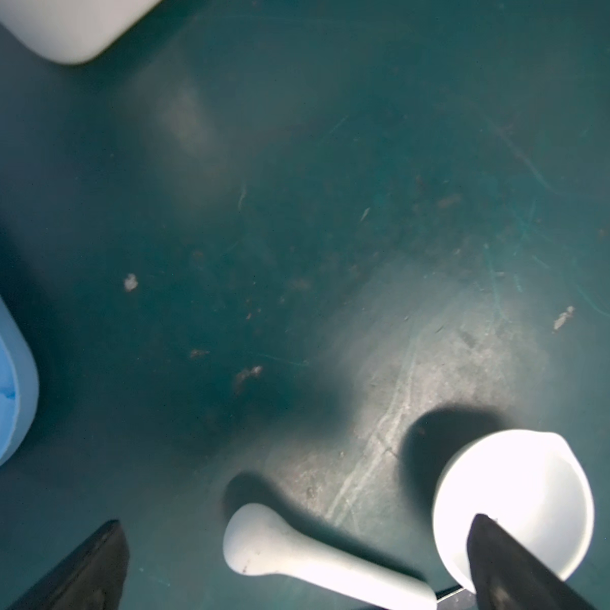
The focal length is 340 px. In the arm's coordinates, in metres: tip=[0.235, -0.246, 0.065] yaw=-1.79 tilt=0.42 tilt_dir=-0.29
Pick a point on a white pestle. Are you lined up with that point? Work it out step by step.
White pestle: at (287, 549)
Spot straight below the gripper: (286, 452)
Offset right in the picture ≈ 0.000 m
Offset up in the picture ≈ -0.033 m
Picture right, in the arm's axes = (cos(yaw), sin(yaw)) = (cos(-1.79), sin(-1.79)) = (-0.217, -0.976)
Picture up, in the arm's axes = (-sin(yaw), cos(yaw)) = (0.976, -0.217)
Move = offset right × picture right + offset up × picture up = 0.000 × (-0.217, -0.976) + (-0.033) × (0.976, -0.217) = (-0.032, 0.007) m
Goal = tip + move = (0.235, -0.246) + (-0.032, 0.007) = (0.203, -0.239) m
Length of the move = √((-0.032)² + 0.007²) = 0.033 m
Lined up (within 0.02 m)? 0.033 ≥ 0.02, so no
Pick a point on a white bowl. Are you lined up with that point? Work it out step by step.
White bowl: at (516, 492)
Spot straight below the gripper: (286, 452)
Offset right in the picture ≈ 0.095 m
Offset up in the picture ≈ -0.012 m
Picture right, in the arm's axes = (cos(yaw), sin(yaw)) = (cos(-1.79), sin(-1.79)) = (-0.217, -0.976)
Picture up, in the arm's axes = (-sin(yaw), cos(yaw)) = (0.976, -0.217)
Move = offset right × picture right + offset up × picture up = 0.095 × (-0.217, -0.976) + (-0.012) × (0.976, -0.217) = (-0.032, -0.090) m
Goal = tip + move = (0.235, -0.246) + (-0.032, -0.090) = (0.203, -0.336) m
Length of the move = √((-0.032)² + (-0.090)²) = 0.096 m
Lined up (within 0.02 m)? 0.096 ≥ 0.02, so no
